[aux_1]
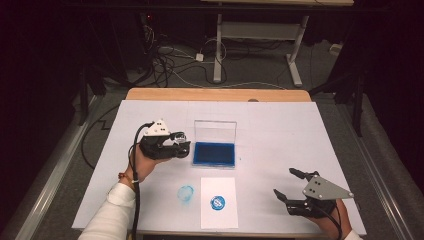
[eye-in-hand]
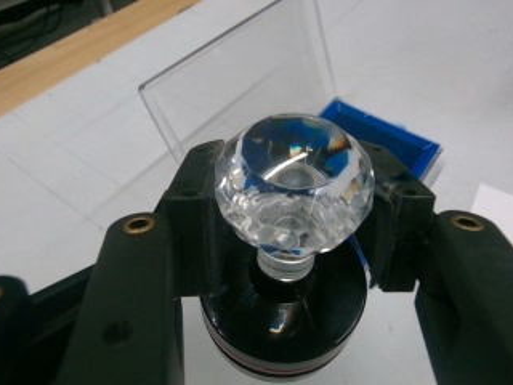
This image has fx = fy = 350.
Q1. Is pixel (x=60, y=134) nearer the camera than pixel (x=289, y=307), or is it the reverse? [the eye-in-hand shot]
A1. Looks like pixel (x=289, y=307).

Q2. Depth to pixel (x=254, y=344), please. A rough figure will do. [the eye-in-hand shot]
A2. Estimated at 10 cm.

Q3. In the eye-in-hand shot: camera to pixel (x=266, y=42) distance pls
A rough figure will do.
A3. I'd say 21 cm.

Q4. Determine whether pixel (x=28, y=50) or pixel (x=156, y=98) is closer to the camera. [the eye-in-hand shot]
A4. Pixel (x=156, y=98).

